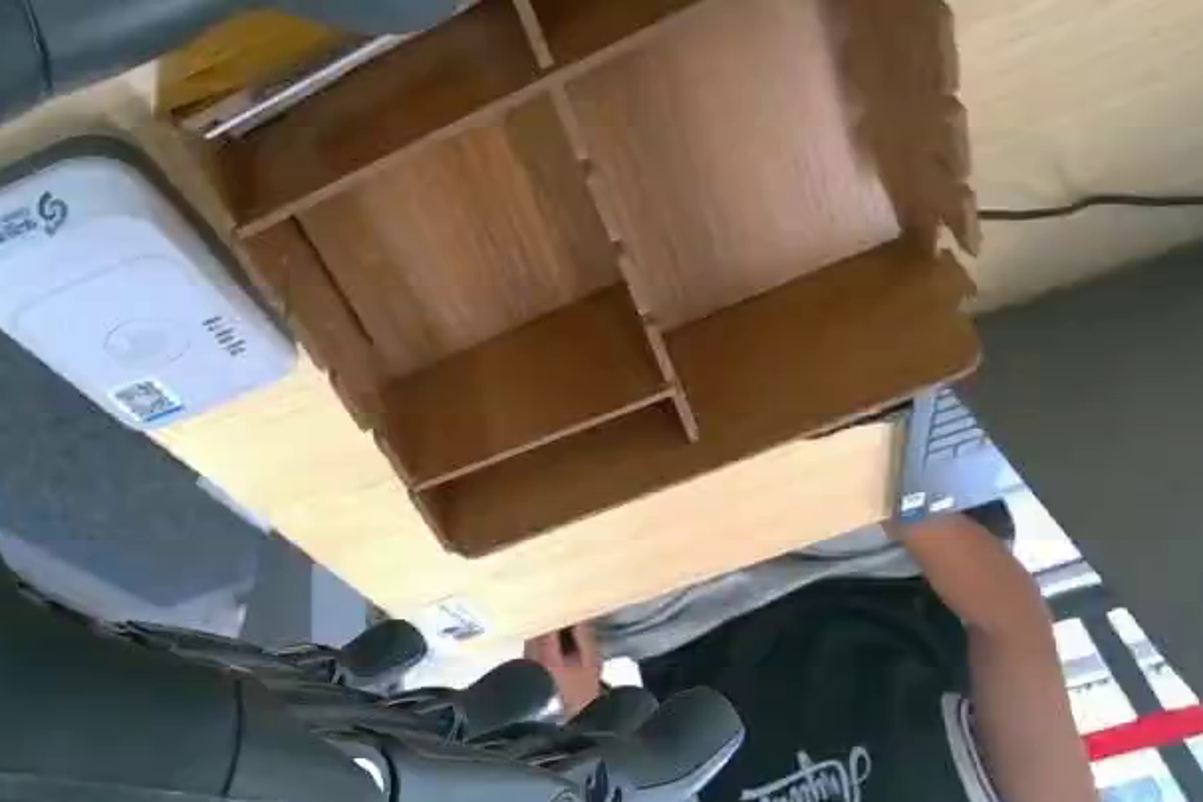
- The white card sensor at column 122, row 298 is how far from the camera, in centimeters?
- About 31.1cm.
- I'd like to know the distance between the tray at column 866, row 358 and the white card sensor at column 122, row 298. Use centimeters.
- They're about 26.1cm apart.
